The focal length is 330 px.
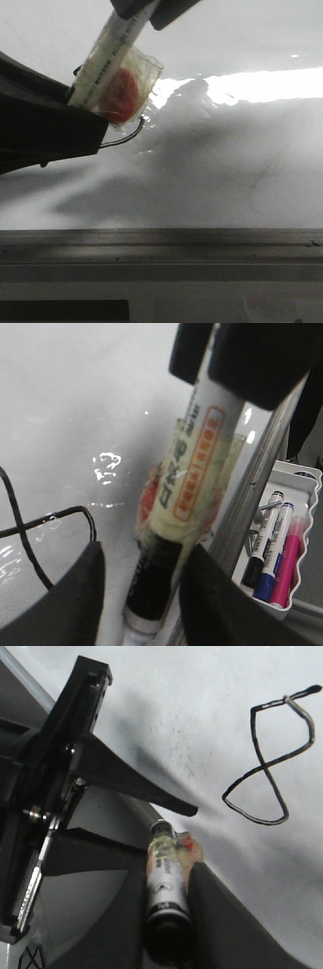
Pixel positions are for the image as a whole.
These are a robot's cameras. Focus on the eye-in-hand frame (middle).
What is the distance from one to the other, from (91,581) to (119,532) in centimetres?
9.8

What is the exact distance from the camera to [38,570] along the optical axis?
15.4cm

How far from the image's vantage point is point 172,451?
0.323 ft

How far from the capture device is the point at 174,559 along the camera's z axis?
0.327 feet

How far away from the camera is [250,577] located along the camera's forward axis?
38.3 centimetres

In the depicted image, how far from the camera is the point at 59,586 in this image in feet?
0.27

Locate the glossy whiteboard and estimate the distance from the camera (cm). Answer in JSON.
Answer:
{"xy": [48, 404], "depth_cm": 18.3}

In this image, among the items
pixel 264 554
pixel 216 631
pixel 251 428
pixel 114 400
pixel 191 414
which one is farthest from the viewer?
pixel 264 554

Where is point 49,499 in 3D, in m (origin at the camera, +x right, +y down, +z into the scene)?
(-0.057, 0.007, 0.167)

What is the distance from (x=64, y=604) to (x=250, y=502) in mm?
200

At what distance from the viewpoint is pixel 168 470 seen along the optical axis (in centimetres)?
9.9

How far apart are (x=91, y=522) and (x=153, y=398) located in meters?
0.10

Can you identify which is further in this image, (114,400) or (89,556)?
(114,400)

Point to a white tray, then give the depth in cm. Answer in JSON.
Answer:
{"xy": [304, 484], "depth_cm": 48.4}

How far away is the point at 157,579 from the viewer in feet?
0.34

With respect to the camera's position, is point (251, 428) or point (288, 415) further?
point (288, 415)

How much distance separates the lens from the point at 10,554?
5.86 inches

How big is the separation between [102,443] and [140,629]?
11.7 cm

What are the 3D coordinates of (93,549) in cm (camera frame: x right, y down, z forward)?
(-2.1, 2.0, 10.2)
